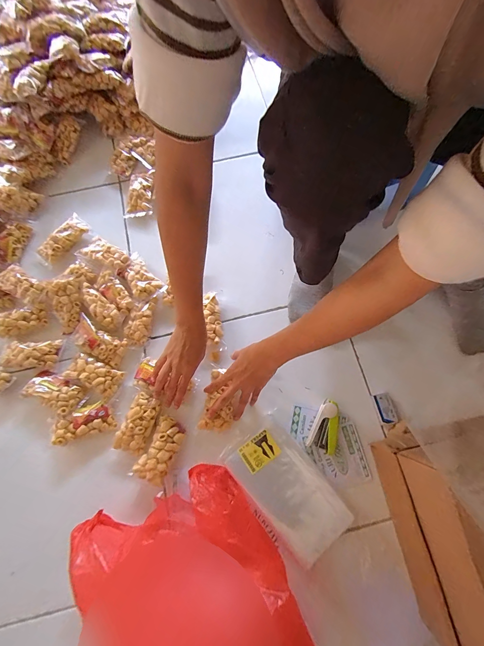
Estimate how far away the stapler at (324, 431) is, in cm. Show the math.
Edge pixels: (331, 400), (319, 449)
Physical span ≈ 8.8 cm
Apparent span = √((331 − 319)² + (449 − 400)²) = 50 px
Focal length ≈ 280 px
Depth = focal length × physical span / apparent span = 280 × 8.8 / 50 = 49.3 cm
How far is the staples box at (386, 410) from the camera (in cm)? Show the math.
Edge pixels: (381, 393), (392, 424)
Physical span ≈ 6.0 cm
Apparent span = √((392 − 381)² + (424 − 393)²) = 33 px
Depth = focal length × physical span / apparent span = 280 × 6.0 / 33 = 50.9 cm
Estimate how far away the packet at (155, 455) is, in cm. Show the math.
Edge pixels: (177, 421), (145, 480)
Physical span ≈ 11.7 cm
Apparent span = √((177 − 145)² + (480 − 421)²) = 67 px
Depth = focal length × physical span / apparent span = 280 × 11.7 / 67 = 48.9 cm
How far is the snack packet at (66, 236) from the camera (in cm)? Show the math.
Edge pixels: (82, 220), (43, 260)
Physical span ≈ 12.1 cm
Apparent span = √((82 − 43)² + (260 − 220)²) = 56 px
Depth = focal length × physical span / apparent span = 280 × 12.1 / 56 = 60.5 cm
